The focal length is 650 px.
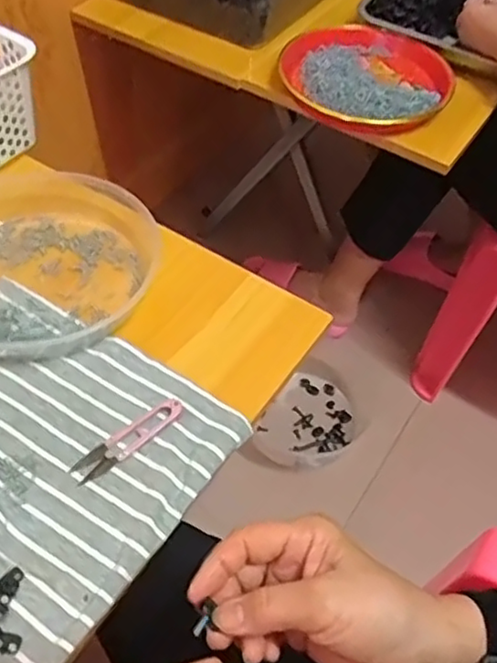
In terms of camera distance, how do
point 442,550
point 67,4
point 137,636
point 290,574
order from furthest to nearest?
1. point 442,550
2. point 67,4
3. point 137,636
4. point 290,574

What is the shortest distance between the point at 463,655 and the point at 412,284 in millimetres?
1073

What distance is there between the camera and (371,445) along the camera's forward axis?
113.8 cm

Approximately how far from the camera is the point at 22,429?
52.8cm

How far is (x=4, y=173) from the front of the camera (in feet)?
2.337

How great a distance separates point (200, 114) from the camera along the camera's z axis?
45.92 inches

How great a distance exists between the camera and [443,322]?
1.111 meters

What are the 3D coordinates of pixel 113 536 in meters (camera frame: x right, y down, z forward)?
(-0.099, 0.151, 0.475)

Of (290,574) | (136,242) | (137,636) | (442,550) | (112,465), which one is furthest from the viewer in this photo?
(442,550)

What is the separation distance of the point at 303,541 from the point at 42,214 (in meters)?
0.482

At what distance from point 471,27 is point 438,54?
0.052 meters

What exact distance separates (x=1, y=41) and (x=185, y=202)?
2.076ft

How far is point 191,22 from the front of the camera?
0.960 metres

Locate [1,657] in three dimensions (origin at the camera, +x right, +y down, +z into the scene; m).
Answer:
(-0.163, 0.215, 0.421)

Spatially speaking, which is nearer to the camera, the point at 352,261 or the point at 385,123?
the point at 385,123

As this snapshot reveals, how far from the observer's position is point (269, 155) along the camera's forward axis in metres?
1.204

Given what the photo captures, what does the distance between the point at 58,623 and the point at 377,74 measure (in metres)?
0.771

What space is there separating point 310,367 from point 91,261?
61.6 centimetres

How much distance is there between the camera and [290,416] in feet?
3.740

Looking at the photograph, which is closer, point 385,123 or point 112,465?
point 112,465

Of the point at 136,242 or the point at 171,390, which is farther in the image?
the point at 136,242

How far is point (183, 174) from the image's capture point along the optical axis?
1.276m

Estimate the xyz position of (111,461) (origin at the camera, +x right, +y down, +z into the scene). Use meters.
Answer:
(-0.110, 0.104, 0.516)
